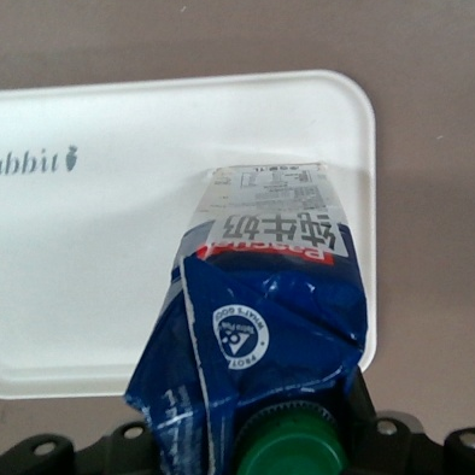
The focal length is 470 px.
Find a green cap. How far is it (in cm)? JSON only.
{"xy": [292, 458], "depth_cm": 10.7}
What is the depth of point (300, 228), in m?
0.158
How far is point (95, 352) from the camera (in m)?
0.346
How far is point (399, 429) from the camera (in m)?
0.114
